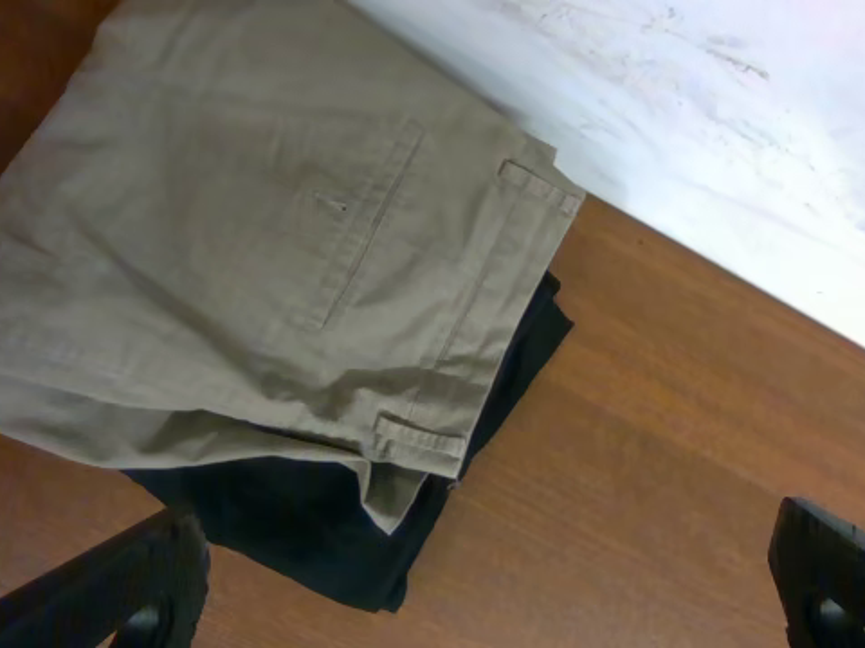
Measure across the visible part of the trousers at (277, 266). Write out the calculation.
Physical size ≈ 28.1 cm
Edges: (21, 149), (498, 368)
Size in pixels = √((498 − 21)² + (368 − 149)²) = 525 px
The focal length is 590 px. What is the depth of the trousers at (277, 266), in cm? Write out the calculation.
Depth = focal length × physical size ÷ size in pixels = 590 × 28.1 ÷ 525 = 31.6 cm
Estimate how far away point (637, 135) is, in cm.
38.7
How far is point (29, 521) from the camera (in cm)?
32.8
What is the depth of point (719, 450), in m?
0.446
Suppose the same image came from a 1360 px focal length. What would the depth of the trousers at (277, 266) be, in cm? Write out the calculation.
Depth = focal length × physical size ÷ size in pixels = 1360 × 28.1 ÷ 525 = 72.8 cm
